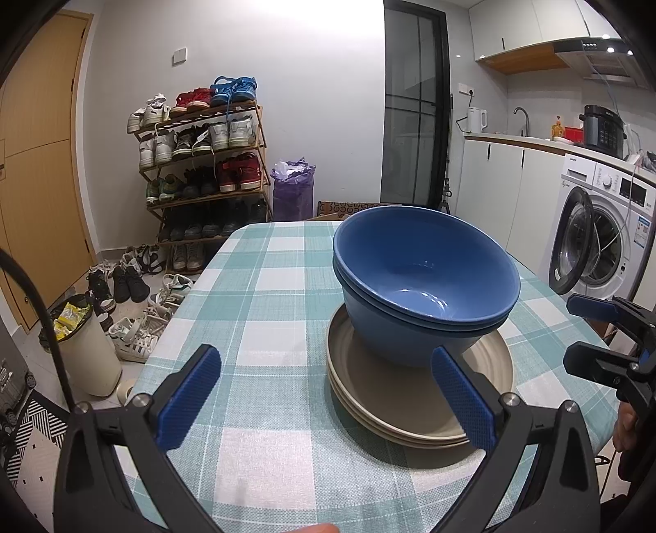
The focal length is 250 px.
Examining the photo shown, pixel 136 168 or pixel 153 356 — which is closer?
pixel 153 356

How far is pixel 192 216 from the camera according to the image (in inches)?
48.51

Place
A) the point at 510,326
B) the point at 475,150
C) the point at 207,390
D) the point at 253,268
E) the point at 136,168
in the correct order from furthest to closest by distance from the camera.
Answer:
the point at 475,150 → the point at 136,168 → the point at 253,268 → the point at 510,326 → the point at 207,390

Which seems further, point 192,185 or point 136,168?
point 136,168

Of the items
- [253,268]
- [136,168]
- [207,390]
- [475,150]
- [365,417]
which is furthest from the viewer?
[475,150]

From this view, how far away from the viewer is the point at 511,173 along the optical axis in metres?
1.274

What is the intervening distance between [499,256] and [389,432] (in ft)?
0.614

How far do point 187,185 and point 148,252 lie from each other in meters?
0.529

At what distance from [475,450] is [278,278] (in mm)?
360

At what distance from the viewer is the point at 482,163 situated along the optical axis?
5.213ft

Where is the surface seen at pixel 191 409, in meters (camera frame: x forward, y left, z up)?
(0.076, 0.052, -0.052)

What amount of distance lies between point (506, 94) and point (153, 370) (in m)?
2.945

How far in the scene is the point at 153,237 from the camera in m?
1.414

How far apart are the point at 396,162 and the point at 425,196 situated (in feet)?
1.383

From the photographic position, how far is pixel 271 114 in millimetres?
1128

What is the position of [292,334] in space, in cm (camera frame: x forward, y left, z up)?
(28.9, 4.1, -7.3)

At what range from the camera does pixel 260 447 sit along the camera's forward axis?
0.537 feet

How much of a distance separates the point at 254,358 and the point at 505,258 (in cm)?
27.6

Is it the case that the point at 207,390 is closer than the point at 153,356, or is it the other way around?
the point at 207,390

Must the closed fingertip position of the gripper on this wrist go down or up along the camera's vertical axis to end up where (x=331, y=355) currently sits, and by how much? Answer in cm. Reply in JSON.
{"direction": "down", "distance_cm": 4.0}

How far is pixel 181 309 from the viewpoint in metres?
0.318

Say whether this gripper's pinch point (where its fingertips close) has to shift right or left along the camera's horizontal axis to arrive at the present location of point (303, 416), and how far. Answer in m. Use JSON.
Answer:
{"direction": "left", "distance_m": 0.020}

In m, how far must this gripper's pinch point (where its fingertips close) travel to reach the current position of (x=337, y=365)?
0.098

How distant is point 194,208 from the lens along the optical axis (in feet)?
4.062

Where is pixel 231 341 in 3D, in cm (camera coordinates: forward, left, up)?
(27.3, 11.2, -8.1)

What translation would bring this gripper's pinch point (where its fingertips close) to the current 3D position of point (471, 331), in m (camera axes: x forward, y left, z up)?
(0.006, -0.091, -0.002)

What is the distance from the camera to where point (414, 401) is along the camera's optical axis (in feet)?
0.627
